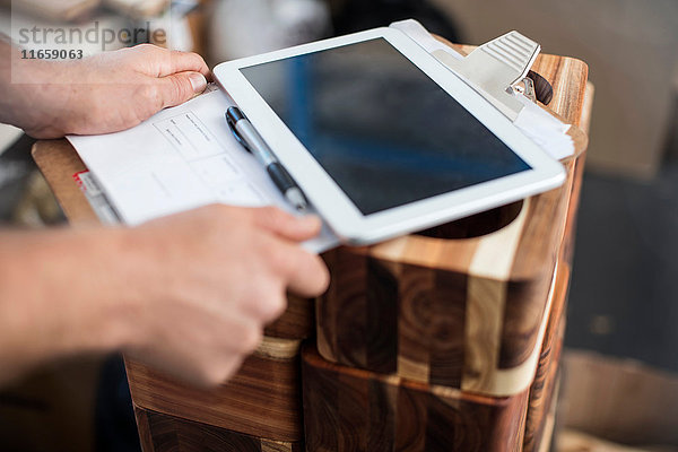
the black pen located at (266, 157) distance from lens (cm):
70
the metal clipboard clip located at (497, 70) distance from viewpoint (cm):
77
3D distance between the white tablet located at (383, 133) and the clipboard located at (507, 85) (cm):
11
